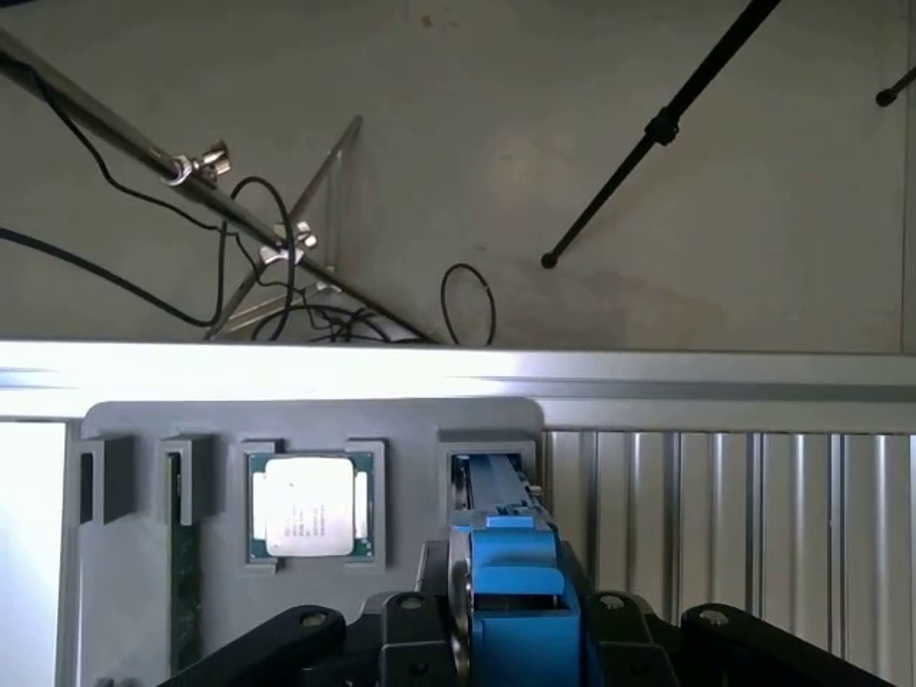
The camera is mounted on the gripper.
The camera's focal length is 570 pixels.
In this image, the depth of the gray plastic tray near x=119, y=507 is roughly 9.6 inches.
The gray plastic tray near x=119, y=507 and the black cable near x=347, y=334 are 32.3 inches apart.
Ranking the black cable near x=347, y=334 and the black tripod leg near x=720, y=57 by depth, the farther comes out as the black cable.
